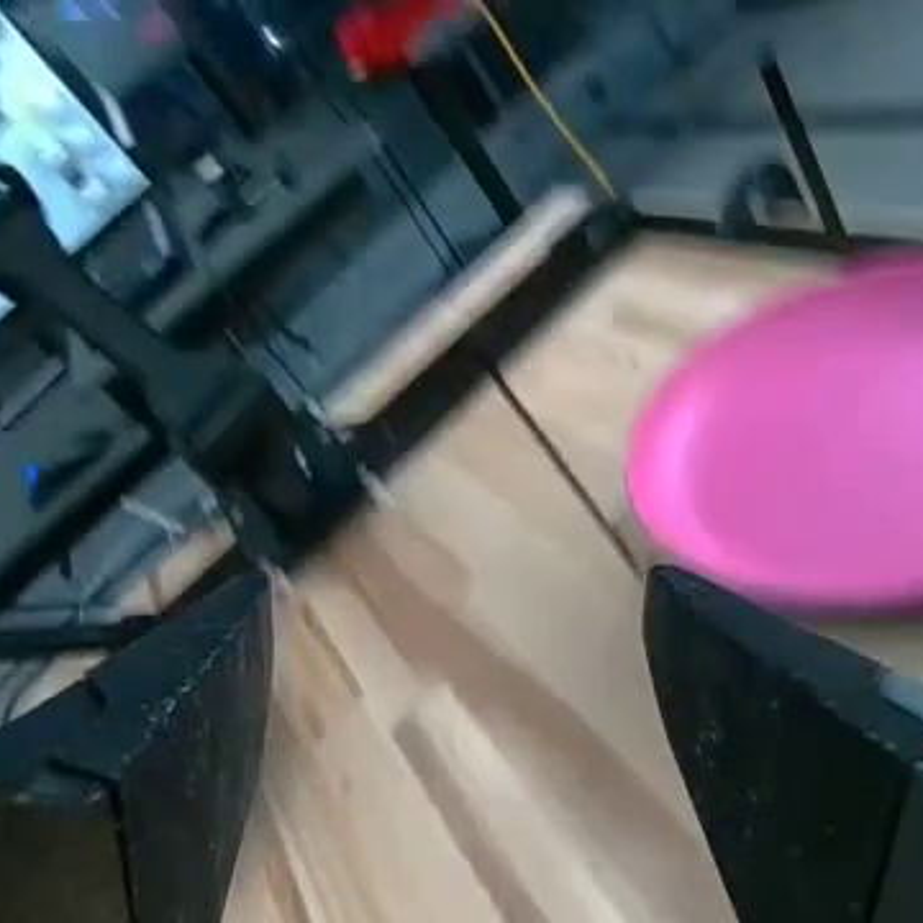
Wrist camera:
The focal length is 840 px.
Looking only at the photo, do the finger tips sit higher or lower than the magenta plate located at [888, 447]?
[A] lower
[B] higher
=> [A]
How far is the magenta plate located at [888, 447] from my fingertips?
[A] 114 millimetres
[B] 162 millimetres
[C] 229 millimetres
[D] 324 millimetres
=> [D]
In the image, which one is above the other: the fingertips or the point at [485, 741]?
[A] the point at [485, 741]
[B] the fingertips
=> [B]
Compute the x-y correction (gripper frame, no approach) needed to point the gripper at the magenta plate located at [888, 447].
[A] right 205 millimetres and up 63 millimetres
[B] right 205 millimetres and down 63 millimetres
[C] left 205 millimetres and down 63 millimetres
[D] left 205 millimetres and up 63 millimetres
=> [B]
